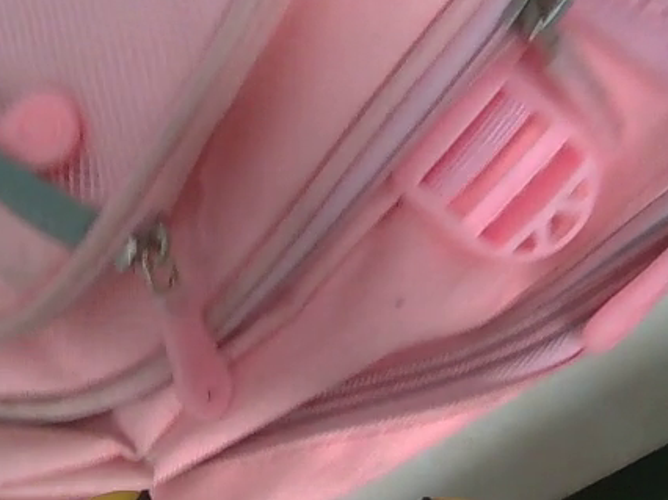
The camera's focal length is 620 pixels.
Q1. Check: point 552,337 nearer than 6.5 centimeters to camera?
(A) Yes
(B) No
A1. (B)

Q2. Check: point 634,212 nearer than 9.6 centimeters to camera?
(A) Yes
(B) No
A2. (B)

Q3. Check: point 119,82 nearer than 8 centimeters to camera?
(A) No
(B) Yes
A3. (A)

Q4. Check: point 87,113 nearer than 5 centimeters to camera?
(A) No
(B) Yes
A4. (A)

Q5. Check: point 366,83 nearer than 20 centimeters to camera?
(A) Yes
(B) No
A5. (A)

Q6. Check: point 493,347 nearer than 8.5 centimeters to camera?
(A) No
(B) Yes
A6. (A)

